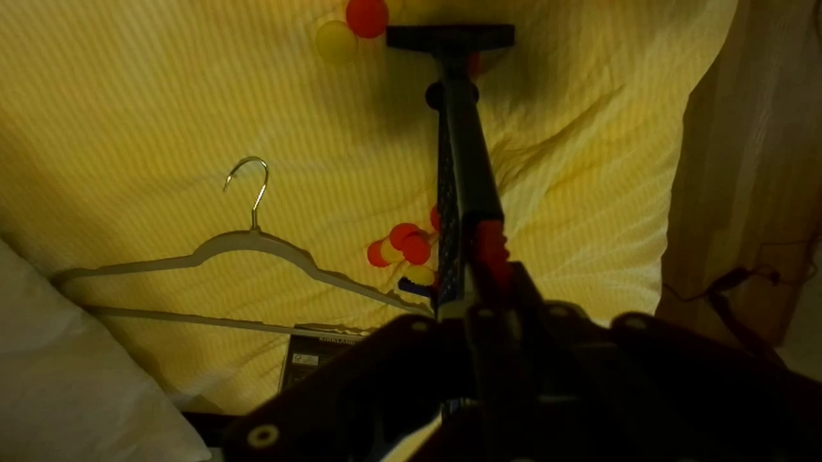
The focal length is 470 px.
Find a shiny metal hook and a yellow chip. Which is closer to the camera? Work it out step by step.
Shiny metal hook: at (249, 159), depth ≈ 41.2 cm
Yellow chip: at (335, 39), depth ≈ 36.1 cm
Depths: 36.1 < 41.2
Answer: yellow chip
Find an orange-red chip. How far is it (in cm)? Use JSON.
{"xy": [375, 258], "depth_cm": 49.5}
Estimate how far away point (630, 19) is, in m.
0.341
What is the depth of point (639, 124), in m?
0.418
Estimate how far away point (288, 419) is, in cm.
8.9
